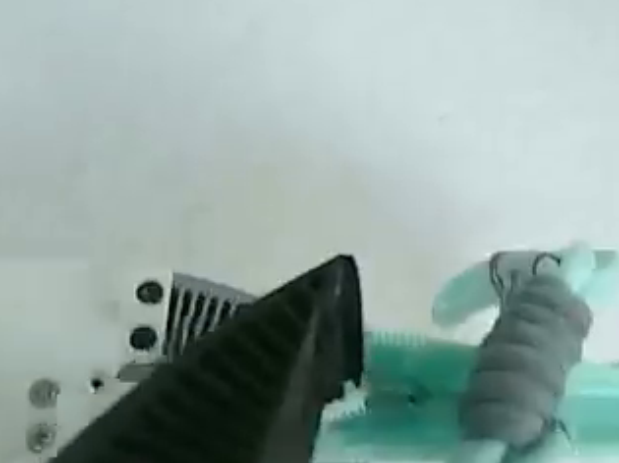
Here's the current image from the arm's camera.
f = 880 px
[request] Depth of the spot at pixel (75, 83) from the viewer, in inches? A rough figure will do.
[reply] About 16 inches.
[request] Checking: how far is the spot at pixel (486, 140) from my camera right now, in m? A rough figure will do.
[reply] 0.43 meters from the camera.
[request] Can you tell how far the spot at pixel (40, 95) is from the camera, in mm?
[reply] Somewhere near 408 millimeters.
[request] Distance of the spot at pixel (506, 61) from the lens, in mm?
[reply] Depth: 446 millimeters.
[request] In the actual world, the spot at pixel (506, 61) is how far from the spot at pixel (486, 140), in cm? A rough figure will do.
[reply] It's about 5 centimeters.
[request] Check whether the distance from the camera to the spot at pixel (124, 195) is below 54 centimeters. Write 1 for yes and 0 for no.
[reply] 1
